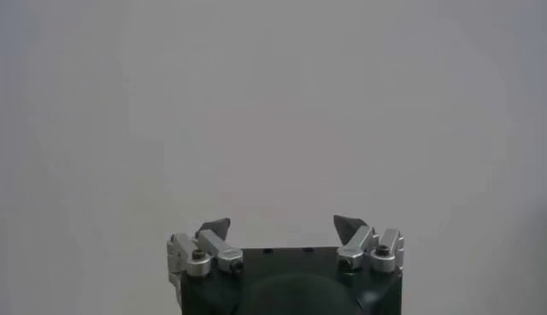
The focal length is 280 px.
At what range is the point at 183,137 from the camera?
47.9 cm

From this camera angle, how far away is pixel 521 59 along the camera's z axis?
502 millimetres

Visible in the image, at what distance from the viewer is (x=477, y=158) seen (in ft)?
1.65

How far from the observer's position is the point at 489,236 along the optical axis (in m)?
0.49

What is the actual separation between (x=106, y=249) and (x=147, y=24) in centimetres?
38.9

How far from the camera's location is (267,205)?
0.49m

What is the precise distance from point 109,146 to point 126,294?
0.26 meters

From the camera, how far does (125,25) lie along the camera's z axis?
0.45 metres

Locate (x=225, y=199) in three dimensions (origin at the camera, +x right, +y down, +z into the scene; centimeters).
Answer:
(-8.7, 6.4, 48.8)

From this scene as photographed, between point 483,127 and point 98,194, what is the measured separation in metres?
0.69

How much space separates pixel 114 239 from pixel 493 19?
765 mm

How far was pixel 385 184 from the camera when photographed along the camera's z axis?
495 millimetres

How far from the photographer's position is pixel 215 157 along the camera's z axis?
48.4cm

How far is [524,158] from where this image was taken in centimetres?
50.0

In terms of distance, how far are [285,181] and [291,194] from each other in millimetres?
24

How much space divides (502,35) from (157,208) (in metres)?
0.67

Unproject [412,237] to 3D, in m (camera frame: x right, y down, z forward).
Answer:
(0.245, 0.134, 0.501)

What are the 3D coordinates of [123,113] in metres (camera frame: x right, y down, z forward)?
(-0.256, -0.083, 0.472)
